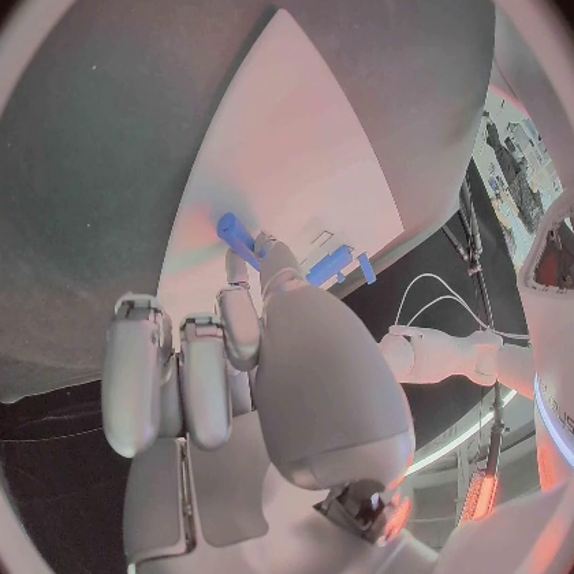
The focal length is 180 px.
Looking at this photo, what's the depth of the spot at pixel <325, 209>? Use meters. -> approximately 0.152 meters
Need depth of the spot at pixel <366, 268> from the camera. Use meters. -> approximately 0.286 meters
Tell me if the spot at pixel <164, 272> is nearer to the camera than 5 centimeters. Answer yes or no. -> no
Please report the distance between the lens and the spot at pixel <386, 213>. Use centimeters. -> approximately 21.8 centimeters
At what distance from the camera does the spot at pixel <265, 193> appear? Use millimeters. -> approximately 108 millimeters
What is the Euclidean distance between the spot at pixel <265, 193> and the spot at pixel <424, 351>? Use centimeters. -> approximately 43.4 centimeters
